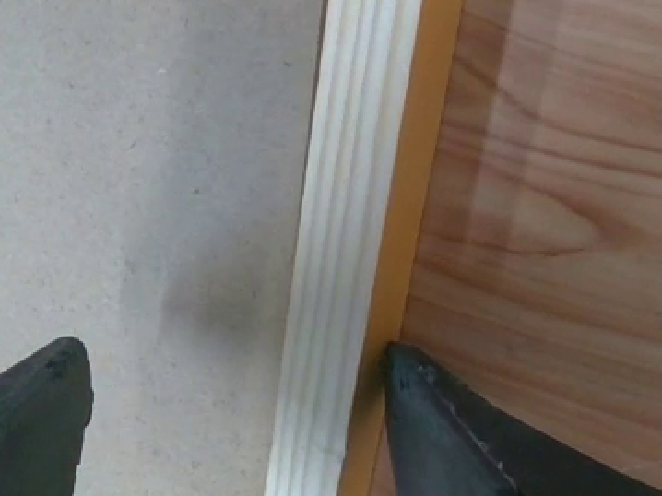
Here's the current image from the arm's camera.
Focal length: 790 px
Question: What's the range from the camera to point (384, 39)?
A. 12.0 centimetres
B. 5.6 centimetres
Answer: A

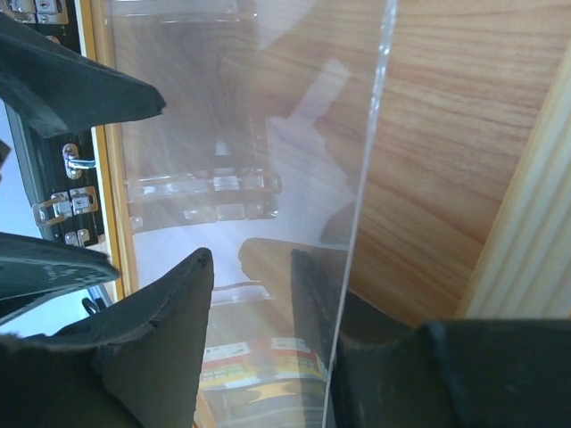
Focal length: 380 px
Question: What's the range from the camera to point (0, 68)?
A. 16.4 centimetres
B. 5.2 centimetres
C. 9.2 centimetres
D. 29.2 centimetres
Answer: A

